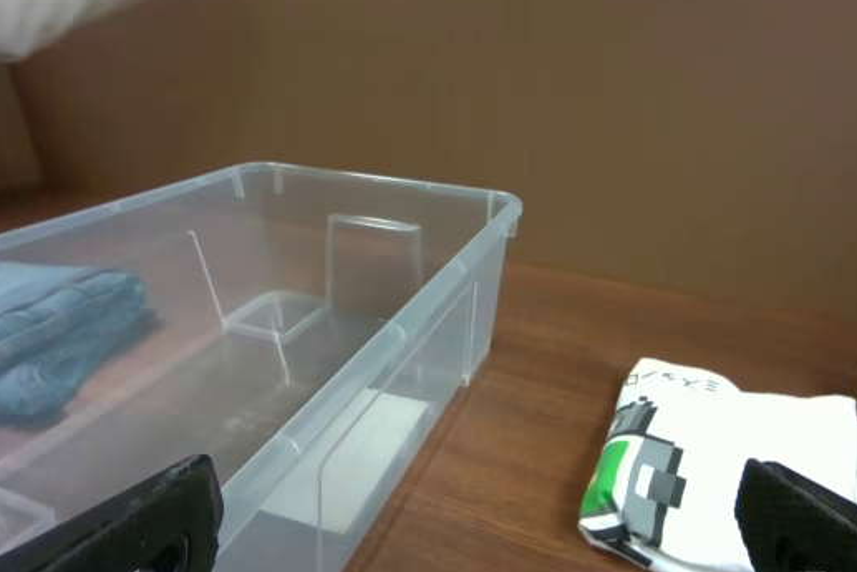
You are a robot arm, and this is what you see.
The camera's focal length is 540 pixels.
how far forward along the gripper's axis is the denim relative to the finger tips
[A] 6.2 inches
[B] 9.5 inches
B
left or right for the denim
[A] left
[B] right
A
